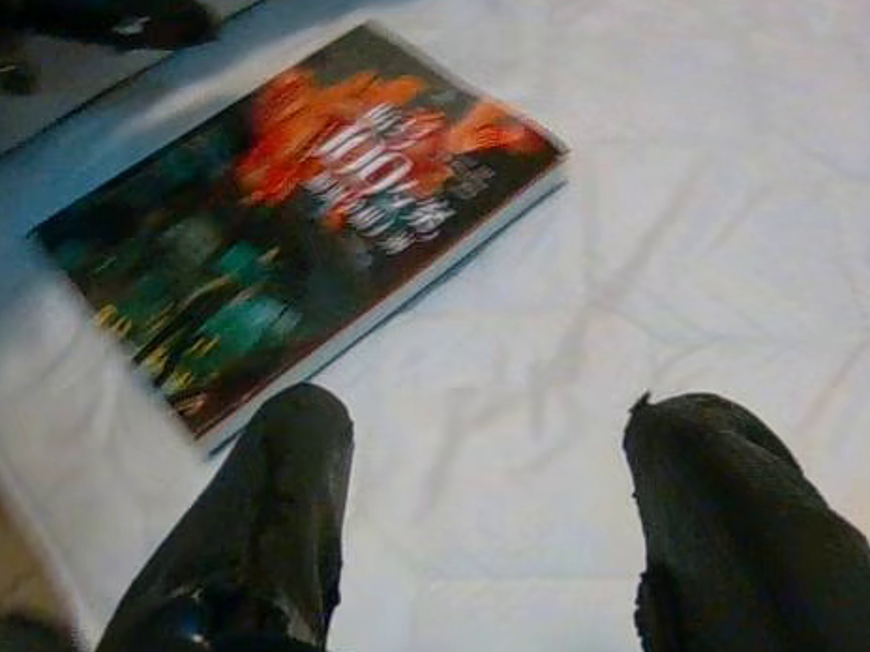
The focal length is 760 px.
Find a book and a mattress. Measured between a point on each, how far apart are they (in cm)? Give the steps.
Book: pixel (267, 237), depth ~ 32.4 cm
Mattress: pixel (788, 227), depth ~ 32.2 cm
Offset in the image plane ~ 22.2 cm
Depth offset = 32.4 - 32.2 = 0.2 cm
Straight-line distance = sqrt(offset in the image plane**2 + depth offset**2) = sqrt(22.2**2 + 0.2**2) = 22.2 cm
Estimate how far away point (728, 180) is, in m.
0.34
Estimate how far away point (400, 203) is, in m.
0.33
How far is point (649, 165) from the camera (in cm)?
34.5
